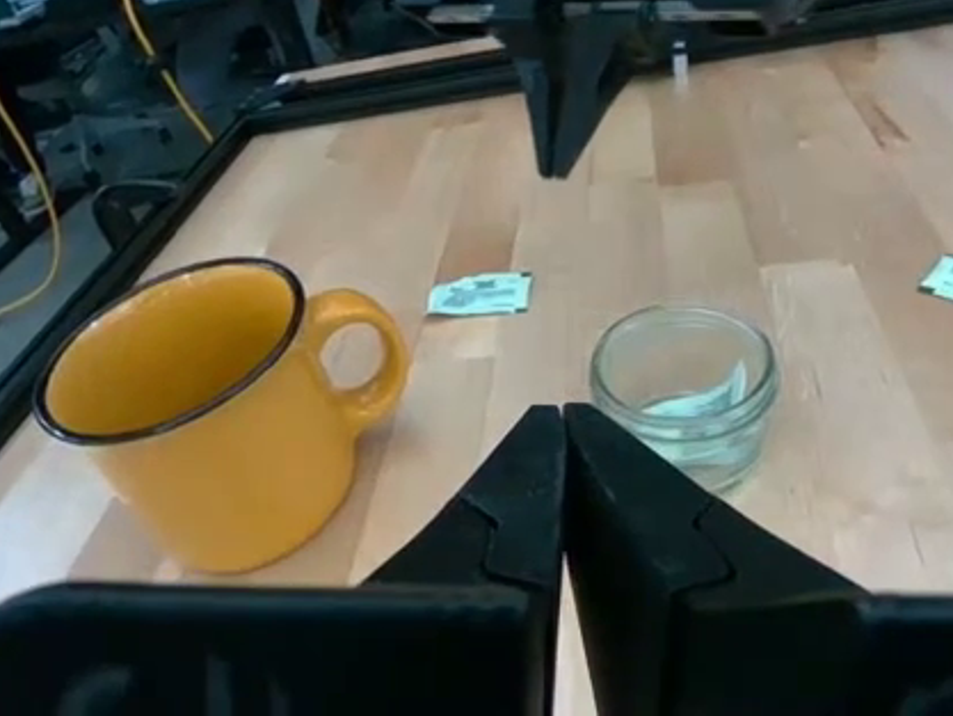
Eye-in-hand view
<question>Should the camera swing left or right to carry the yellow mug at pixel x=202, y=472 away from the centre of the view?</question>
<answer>right</answer>
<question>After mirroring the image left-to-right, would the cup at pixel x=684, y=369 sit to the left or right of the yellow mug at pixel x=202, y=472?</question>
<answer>left</answer>
